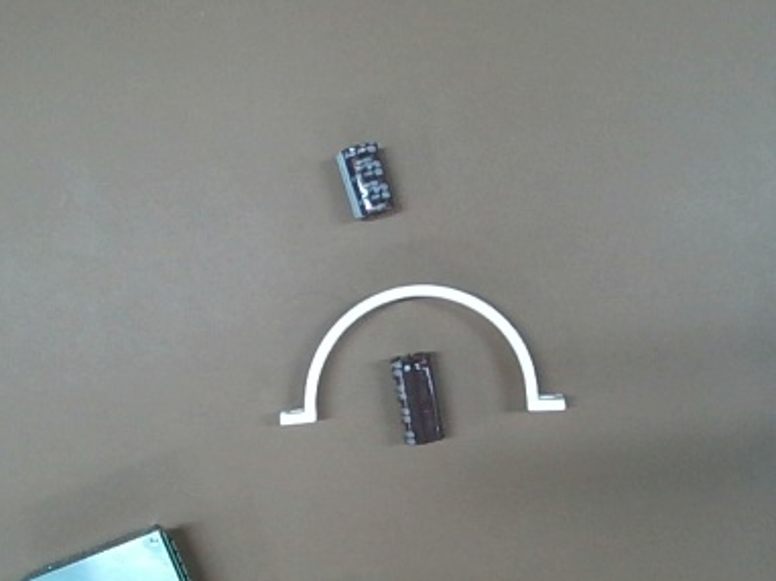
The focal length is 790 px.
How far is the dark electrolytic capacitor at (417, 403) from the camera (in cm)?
54.7
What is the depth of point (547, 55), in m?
0.546
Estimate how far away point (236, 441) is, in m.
0.576
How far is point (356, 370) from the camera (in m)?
0.568
